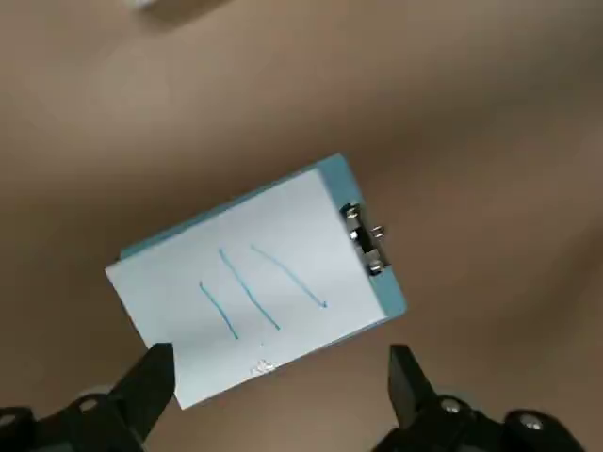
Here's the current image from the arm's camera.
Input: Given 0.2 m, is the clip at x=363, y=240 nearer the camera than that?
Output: no
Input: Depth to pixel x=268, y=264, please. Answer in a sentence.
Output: The camera sees pixel x=268, y=264 at a depth of 0.467 m.
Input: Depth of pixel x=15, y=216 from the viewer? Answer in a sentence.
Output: In this image, the depth of pixel x=15, y=216 is roughly 0.456 m.
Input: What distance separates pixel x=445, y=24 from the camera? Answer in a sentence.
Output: The camera's distance to pixel x=445, y=24 comes out to 0.436 m.
